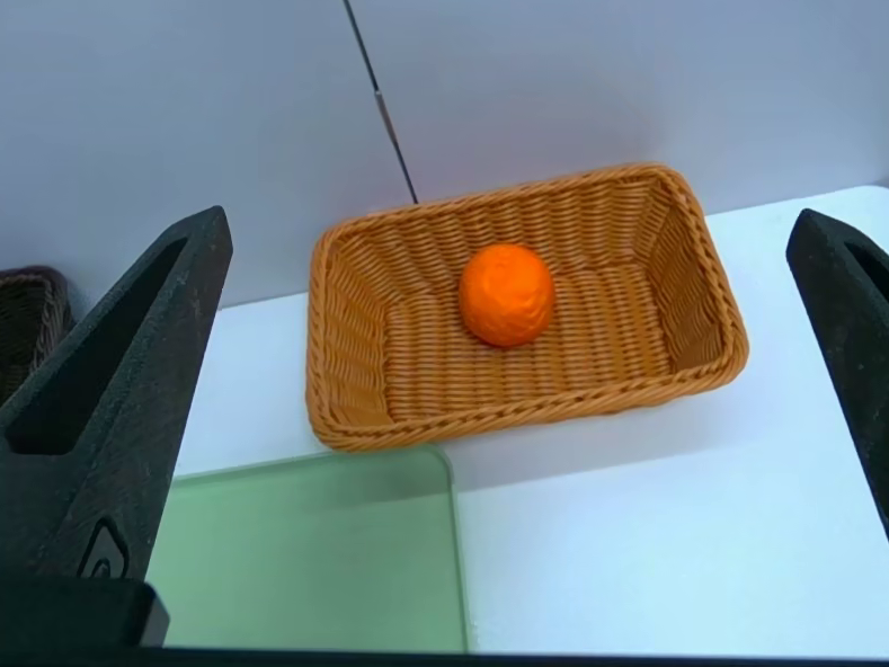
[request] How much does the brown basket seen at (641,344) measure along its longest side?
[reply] 0.298 m
